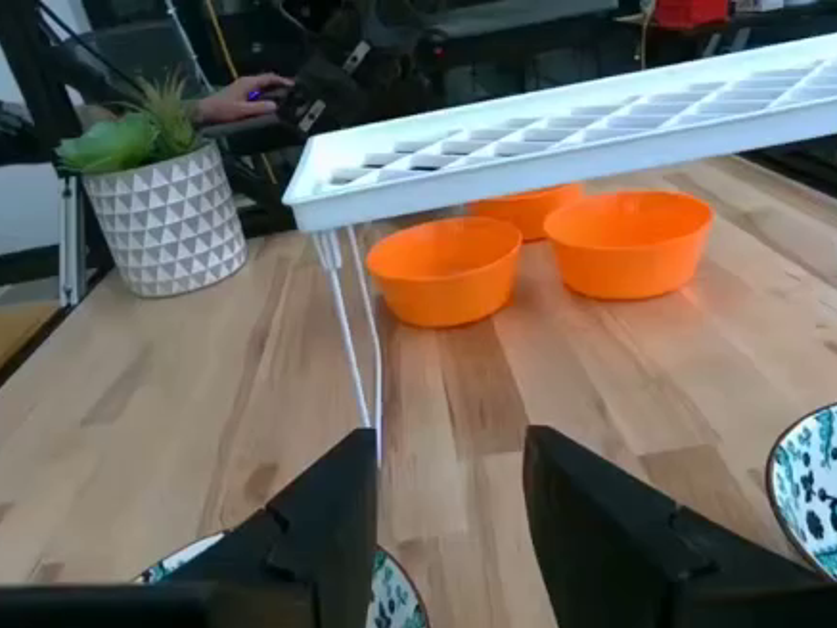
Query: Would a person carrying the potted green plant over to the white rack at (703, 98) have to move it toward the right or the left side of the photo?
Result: Right.
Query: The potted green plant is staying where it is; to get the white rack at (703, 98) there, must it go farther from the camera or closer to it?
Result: Farther.
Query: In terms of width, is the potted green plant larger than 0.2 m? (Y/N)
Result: N.
